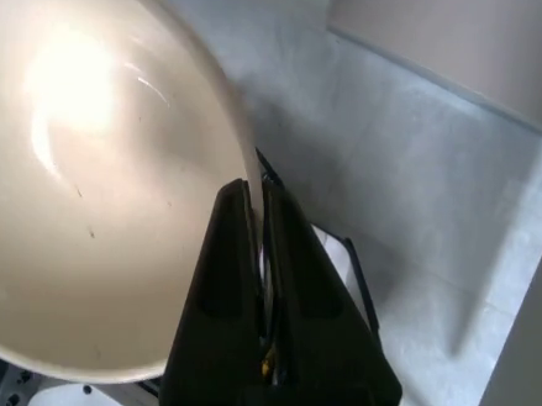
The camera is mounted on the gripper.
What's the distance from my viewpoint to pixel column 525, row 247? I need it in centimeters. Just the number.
66

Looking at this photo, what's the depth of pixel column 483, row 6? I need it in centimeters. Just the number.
55

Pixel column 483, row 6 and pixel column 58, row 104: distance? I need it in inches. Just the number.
22

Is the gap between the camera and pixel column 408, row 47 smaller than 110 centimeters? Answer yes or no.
yes

